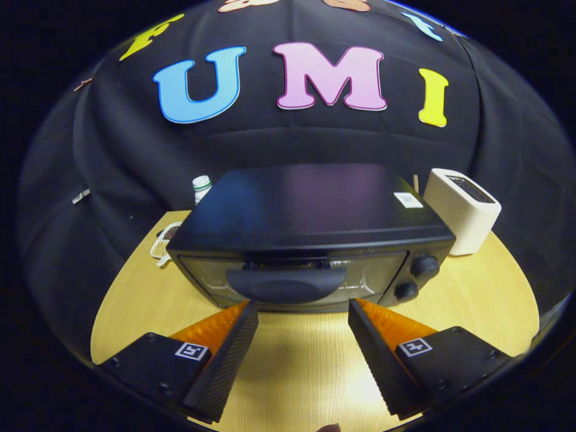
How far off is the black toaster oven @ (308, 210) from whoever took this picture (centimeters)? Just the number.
22.5
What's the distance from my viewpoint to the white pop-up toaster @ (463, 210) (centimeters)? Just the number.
29.6
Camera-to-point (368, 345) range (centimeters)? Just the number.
8.6
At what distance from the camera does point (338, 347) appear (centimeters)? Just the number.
22.4
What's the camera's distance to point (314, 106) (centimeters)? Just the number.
58.1
